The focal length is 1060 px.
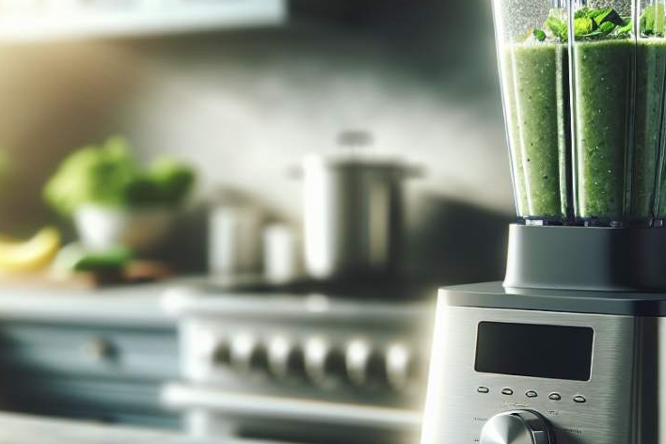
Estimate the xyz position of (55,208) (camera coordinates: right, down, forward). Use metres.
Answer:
(-0.77, -0.04, 2.98)

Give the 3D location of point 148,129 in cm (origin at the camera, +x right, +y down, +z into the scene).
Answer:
(-50, -25, 288)

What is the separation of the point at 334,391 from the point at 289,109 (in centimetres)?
96

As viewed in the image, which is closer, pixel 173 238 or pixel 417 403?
pixel 417 403

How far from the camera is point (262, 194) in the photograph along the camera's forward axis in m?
2.72

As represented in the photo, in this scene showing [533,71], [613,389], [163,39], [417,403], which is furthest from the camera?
[163,39]

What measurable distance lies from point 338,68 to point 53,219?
96 centimetres

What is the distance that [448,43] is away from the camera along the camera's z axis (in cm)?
249

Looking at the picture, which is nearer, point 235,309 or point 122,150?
point 235,309

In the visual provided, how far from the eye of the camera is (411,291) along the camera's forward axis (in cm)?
211

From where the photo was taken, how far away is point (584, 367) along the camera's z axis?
0.63 meters

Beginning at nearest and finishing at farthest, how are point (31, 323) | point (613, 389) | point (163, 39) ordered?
point (613, 389) < point (31, 323) < point (163, 39)

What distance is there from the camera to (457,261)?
2499 millimetres

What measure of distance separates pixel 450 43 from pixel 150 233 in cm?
88

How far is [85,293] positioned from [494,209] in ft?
3.10

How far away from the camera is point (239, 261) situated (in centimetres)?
260

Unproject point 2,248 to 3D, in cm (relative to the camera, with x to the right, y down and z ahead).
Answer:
(-82, 7, 265)

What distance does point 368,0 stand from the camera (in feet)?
8.37

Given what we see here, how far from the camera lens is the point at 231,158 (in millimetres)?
2758

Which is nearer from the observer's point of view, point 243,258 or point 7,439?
point 7,439

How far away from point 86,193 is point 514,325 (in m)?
2.09

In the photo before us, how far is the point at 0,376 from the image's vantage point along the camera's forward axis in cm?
234

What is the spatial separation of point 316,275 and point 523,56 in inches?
63.4
